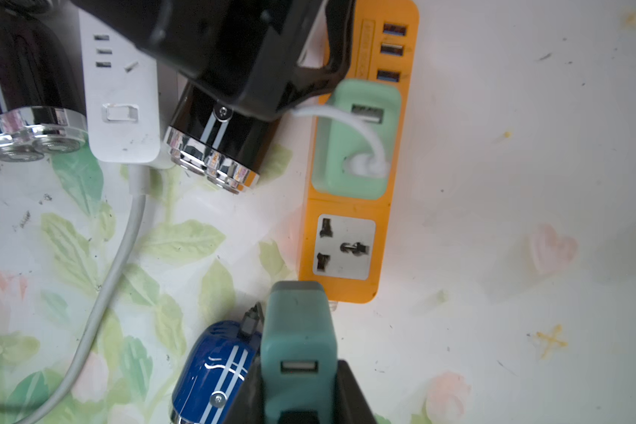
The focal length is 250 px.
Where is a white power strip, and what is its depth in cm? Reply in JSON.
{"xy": [119, 92], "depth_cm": 14.0}
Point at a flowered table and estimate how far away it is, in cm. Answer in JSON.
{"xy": [528, 150], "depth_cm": 17.7}
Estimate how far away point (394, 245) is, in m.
0.182
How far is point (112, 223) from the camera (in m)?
0.173
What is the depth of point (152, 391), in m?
0.191
